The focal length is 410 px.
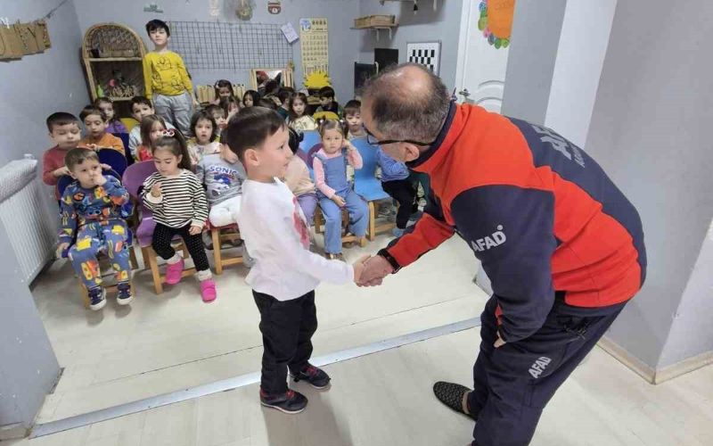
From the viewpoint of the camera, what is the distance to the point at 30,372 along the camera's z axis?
1.69m

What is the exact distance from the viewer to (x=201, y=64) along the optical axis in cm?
537

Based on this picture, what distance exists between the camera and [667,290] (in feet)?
5.79

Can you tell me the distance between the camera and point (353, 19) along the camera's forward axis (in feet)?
19.6

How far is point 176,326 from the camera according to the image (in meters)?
2.30

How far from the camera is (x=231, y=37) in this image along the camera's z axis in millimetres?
5398

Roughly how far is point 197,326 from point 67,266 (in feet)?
4.43

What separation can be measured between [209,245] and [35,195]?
1.14 meters

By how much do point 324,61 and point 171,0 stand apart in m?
2.08

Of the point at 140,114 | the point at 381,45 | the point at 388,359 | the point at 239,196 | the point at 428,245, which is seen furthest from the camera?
the point at 381,45

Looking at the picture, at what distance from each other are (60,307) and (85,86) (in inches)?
127

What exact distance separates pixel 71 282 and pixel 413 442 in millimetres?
2430

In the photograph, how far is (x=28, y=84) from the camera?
3.10 metres

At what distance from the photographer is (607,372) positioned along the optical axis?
6.32ft

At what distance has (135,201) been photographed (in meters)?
2.77

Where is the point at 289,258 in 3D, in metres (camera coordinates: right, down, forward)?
(-0.23, 0.12, 1.38)

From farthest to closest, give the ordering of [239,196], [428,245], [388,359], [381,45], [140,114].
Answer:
[381,45], [140,114], [239,196], [388,359], [428,245]

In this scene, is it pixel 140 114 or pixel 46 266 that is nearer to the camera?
pixel 46 266

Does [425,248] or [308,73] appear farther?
[308,73]

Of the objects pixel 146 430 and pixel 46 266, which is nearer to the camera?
pixel 146 430

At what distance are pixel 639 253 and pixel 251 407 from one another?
5.02ft

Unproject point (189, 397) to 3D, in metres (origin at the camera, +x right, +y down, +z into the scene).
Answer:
(-0.73, 0.76, 1.79)

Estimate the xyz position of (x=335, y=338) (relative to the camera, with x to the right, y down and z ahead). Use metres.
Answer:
(-0.11, 0.61, 2.17)
